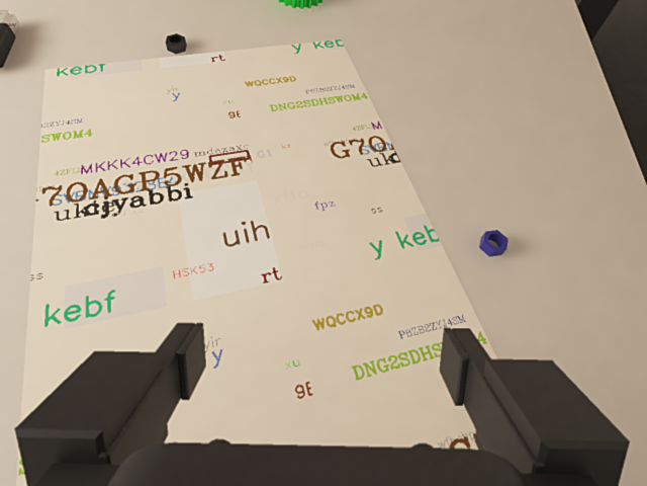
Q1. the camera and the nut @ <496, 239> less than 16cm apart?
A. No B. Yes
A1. A.

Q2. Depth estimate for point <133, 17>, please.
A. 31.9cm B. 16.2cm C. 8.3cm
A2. A.

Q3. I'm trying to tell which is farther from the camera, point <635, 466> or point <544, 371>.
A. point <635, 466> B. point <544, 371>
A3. A.

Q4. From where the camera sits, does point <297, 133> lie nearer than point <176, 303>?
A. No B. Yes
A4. A.

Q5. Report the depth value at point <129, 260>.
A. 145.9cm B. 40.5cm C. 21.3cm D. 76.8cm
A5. C.

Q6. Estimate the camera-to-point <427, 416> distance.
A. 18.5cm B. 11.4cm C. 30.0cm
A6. A.

